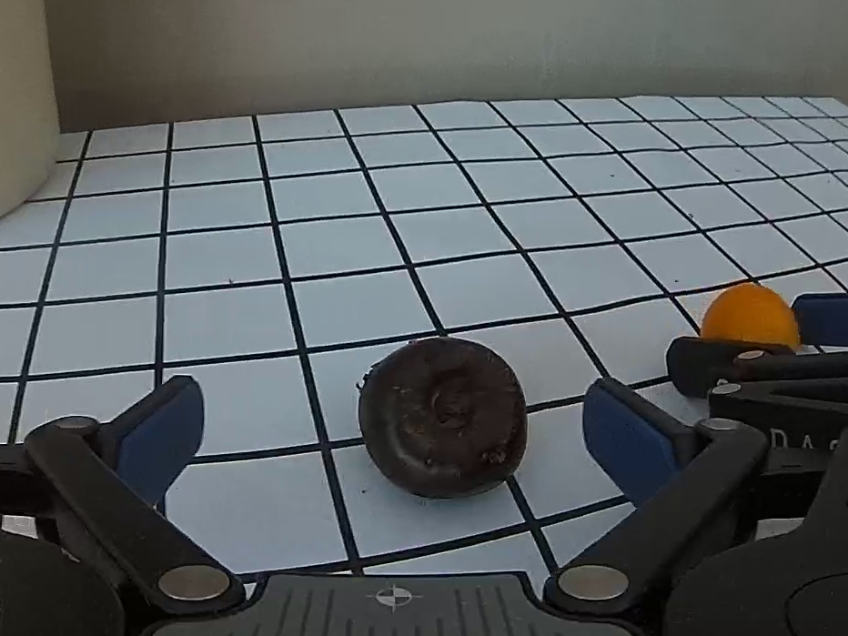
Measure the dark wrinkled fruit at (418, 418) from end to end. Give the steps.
Actual size: about 4.3 cm
Edges: (358, 418), (527, 418)
Size in the image = 527 - 358 = 169 px
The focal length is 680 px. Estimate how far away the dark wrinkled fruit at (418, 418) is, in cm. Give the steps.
Depth = focal length * actual size / size in the image = 680 * 4.3 / 169 = 17.3 cm
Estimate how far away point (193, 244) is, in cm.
26.9
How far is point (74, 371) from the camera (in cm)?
20.3
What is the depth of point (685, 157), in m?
0.362
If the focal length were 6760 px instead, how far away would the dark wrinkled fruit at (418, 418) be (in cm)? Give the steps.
Depth = focal length * actual size / size in the image = 6760 * 4.3 / 169 = 172.0 cm
